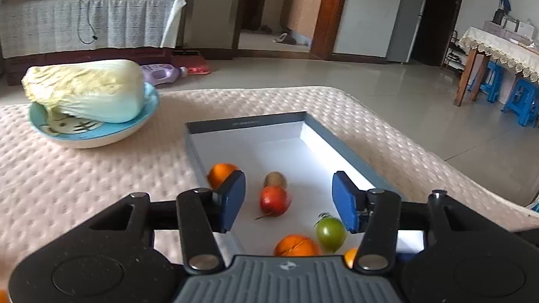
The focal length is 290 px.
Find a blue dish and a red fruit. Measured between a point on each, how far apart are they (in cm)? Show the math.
Blue dish: at (95, 131), depth ≈ 31.4 cm
Red fruit: at (275, 200), depth ≈ 25.7 cm
Gap in the image plane ≈ 24.9 cm
Depth gap = 31.4 − 25.7 = 5.7 cm
Total distance = √(gap in the image plane² + depth gap²) = √(24.9² + 5.7²) = 25.5 cm
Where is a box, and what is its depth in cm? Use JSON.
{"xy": [328, 139], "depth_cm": 36.2}
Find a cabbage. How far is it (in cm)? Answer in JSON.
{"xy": [87, 89], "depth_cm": 29.6}
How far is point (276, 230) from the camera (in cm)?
25.3
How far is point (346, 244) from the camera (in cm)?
25.0
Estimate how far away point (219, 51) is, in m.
2.118
